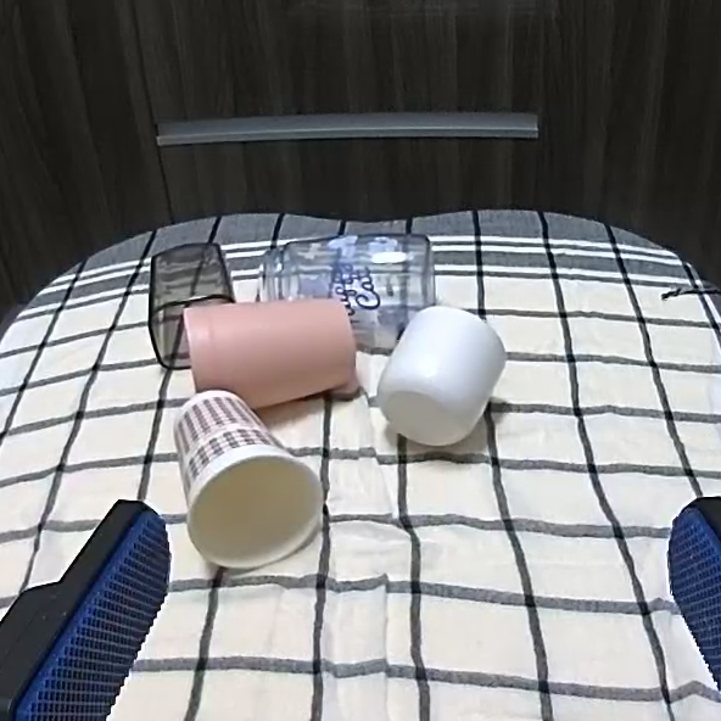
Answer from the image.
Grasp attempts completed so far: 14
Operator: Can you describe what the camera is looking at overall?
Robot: Several cups and cup-like containers are lying on their sides, grouped together on a cloth-covered surface. Behind them is a dark wood-grain panel with a long horizontal metallic strip. Two gripper fingers reach in from the lower corners.
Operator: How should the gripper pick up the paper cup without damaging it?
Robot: Close on its sides gently, because paper cups crush easily.
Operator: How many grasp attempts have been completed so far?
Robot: 14 grasp attempts
Operator: What is the longest measurement of the pink cup at <274, 352>? (Unit: metres)
Robot: 0.106 metres
Operator: Tell me if the pink cup at <274, 352> would slide into a 0.03 metres opening without touching the sides.
Robot: No
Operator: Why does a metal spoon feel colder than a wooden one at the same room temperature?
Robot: Metal conducts heat away from your skin faster than wood does.
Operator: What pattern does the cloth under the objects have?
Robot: It has a grid of dark lines on a cream background.
